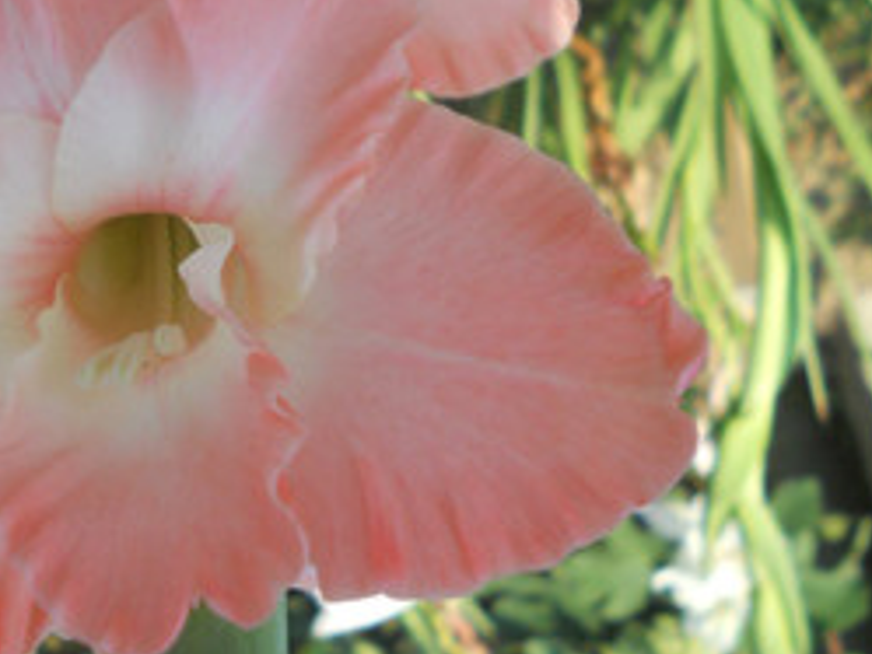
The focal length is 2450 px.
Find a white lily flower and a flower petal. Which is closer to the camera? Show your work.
White lily flower: at (702, 575), depth ≈ 74.6 cm
Flower petal: at (478, 368), depth ≈ 27.7 cm
Compare the depths: 27.7 < 74.6
Closer: flower petal
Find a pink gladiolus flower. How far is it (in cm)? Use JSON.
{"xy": [148, 302], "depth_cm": 29.2}
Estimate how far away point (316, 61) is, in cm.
27.4
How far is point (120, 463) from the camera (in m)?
0.279
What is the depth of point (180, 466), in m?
0.278
